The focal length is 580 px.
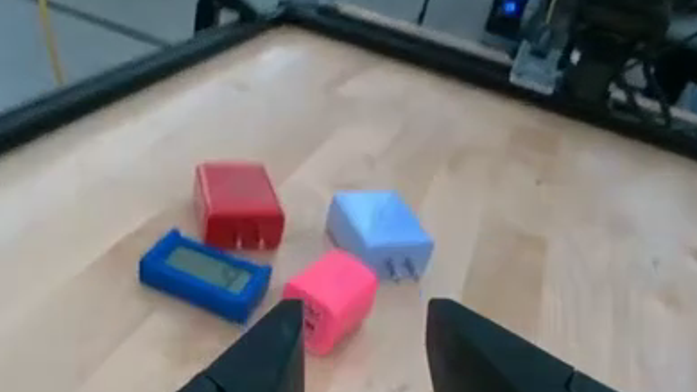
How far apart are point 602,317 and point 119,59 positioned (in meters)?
2.653

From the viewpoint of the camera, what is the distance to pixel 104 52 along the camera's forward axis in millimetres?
2643

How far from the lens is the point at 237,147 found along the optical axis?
444 mm

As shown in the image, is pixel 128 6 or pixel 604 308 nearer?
pixel 604 308

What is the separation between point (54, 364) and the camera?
0.807 feet

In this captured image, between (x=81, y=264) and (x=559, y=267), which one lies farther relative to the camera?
(x=559, y=267)

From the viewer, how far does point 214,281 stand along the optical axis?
29.7 centimetres

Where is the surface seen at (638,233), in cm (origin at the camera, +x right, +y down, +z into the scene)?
(23.0, 3.0, 47.5)

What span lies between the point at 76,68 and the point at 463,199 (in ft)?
7.868

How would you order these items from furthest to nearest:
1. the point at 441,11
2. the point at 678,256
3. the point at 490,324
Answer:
the point at 441,11, the point at 678,256, the point at 490,324

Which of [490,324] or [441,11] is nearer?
[490,324]

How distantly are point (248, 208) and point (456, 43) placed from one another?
0.522 meters

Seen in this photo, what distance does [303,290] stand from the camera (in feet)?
0.915

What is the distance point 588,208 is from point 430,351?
1.408ft

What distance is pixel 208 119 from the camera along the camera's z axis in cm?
47.3

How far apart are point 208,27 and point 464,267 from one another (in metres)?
0.451

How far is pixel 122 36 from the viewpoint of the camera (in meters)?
2.869

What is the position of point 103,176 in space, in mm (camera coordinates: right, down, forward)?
(-162, -13, 373)

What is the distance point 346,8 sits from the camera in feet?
2.572

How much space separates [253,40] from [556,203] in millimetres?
372

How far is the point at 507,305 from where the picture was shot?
14.05 inches

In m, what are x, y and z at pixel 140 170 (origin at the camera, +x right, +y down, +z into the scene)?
(-0.142, -0.017, 0.387)

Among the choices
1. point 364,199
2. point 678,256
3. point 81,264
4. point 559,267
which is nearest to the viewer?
point 81,264
